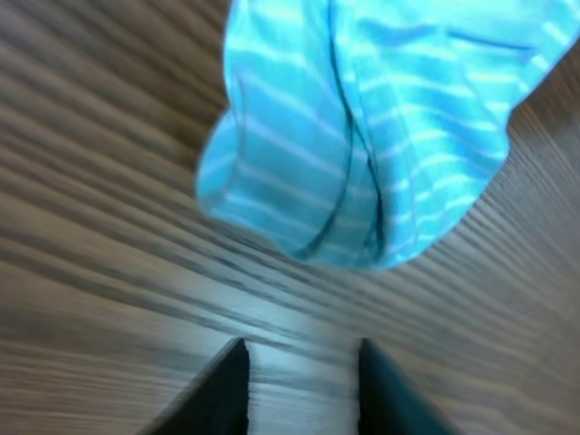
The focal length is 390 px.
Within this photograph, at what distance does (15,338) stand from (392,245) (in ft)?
0.452

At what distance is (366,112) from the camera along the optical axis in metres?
0.110

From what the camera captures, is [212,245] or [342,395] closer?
[212,245]

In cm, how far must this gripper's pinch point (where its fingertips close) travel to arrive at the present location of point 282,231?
3.8

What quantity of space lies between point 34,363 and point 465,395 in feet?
0.903

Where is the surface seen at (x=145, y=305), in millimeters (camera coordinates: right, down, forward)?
(-57, 35, 156)

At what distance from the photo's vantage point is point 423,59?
113 millimetres

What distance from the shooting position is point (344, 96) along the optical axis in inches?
4.27

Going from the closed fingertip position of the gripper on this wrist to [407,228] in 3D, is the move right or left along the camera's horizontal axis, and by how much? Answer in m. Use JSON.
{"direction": "right", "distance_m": 0.035}

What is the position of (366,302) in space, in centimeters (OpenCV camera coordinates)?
(4.0, 4.4, 20.1)

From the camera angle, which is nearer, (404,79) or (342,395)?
(404,79)

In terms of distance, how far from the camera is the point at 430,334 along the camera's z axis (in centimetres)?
23.3

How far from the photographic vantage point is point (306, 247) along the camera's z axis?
124 millimetres

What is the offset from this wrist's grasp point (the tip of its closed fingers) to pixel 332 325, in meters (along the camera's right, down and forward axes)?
(0.019, 0.021, 0.104)

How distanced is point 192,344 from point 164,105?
0.337 feet

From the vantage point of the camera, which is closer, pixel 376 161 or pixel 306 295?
pixel 376 161

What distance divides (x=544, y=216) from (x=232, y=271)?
0.185m

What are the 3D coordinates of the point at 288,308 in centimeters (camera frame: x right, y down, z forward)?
(-0.1, 4.3, 18.4)

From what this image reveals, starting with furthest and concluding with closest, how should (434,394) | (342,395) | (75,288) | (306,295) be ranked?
1. (434,394)
2. (342,395)
3. (306,295)
4. (75,288)

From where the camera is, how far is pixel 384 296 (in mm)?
204

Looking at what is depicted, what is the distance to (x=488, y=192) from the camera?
197mm

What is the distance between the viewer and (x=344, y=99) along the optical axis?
0.109 metres

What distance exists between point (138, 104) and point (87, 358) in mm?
103

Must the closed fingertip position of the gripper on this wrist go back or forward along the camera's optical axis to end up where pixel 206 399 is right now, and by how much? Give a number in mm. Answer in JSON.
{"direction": "back", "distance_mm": 30}

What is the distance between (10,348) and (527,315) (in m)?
0.296

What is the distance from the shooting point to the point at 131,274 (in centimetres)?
14.9

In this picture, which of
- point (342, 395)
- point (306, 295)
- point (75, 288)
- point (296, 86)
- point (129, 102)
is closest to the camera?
point (296, 86)
